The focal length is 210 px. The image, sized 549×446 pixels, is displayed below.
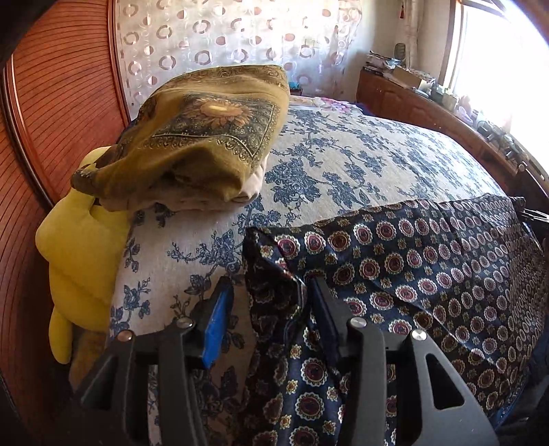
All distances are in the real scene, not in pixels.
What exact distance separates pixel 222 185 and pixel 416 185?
0.222 m

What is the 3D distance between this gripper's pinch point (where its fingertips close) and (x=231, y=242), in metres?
0.041

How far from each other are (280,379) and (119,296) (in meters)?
0.118

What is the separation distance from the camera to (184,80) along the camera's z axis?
235mm

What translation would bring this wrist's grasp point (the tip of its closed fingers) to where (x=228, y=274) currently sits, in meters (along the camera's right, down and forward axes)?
(-0.028, -0.005, 0.001)

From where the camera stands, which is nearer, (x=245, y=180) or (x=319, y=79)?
(x=245, y=180)

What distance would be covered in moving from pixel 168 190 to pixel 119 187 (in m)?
0.044

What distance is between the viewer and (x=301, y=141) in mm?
248

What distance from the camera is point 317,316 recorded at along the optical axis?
8.5cm

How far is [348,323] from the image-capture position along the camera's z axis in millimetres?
71

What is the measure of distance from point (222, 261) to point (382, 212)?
116mm

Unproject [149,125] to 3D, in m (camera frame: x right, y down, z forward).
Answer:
(-0.119, -0.100, 0.162)

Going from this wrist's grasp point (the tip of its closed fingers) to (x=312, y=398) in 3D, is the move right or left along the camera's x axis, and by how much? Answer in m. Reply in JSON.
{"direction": "right", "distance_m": 0.019}

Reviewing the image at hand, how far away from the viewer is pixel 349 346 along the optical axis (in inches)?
2.45

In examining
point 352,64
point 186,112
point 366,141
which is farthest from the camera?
point 352,64

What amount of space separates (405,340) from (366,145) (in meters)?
0.264

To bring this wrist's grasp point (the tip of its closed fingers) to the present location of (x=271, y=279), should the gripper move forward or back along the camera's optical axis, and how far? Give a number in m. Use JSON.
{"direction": "back", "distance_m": 0.024}

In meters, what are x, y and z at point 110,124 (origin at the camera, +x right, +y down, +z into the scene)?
(-0.736, -0.470, 0.657)

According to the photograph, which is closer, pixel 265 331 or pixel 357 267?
pixel 265 331

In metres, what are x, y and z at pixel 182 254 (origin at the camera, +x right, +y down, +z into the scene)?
(-0.063, 0.019, 0.139)

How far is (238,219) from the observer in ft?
0.527

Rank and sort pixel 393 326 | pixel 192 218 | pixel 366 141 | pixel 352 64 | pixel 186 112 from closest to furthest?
pixel 393 326 < pixel 186 112 < pixel 192 218 < pixel 366 141 < pixel 352 64

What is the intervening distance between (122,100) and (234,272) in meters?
1.155

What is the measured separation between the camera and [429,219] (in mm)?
139

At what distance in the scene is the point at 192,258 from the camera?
13.7 centimetres

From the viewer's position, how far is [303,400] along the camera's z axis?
70 mm

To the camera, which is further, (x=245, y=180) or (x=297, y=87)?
(x=297, y=87)
